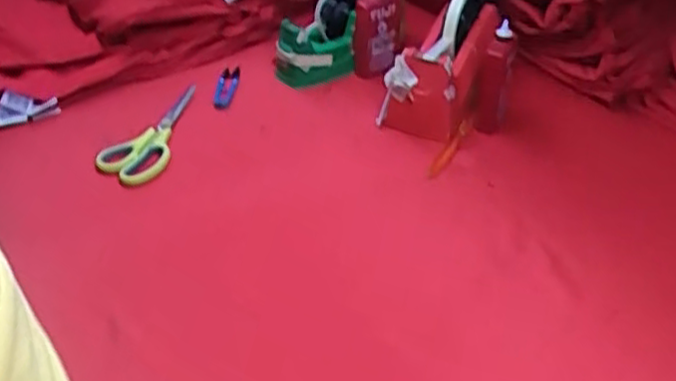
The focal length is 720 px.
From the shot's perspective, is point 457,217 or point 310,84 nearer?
point 457,217

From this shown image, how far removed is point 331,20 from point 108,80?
284 millimetres

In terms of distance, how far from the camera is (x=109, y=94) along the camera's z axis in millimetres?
841

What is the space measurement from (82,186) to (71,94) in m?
0.12

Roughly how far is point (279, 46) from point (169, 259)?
30.0cm

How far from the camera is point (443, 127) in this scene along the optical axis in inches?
31.49

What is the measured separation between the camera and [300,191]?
0.77 metres

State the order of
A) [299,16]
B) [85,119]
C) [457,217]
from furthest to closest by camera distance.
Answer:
1. [299,16]
2. [85,119]
3. [457,217]

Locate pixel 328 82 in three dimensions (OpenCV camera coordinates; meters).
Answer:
(-0.011, -0.130, 0.864)

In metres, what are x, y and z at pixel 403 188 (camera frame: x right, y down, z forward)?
(0.073, -0.003, 0.807)

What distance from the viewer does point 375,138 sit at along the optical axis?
82.8 centimetres

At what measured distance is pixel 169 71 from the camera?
36.60 inches

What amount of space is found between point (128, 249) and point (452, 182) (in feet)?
1.17

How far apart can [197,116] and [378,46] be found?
236mm

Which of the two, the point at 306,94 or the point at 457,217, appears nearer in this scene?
the point at 457,217

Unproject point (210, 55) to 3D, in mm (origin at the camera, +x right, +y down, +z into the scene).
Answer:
(-167, -177, 945)

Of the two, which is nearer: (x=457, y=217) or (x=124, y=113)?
(x=457, y=217)

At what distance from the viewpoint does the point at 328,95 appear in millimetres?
873

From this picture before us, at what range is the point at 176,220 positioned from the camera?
0.77 metres

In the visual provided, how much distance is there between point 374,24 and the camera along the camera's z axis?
86.1 centimetres

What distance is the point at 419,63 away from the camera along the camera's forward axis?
0.75 m

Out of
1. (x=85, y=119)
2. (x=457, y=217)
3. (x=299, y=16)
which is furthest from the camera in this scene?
(x=299, y=16)

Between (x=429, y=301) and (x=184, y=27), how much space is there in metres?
0.49
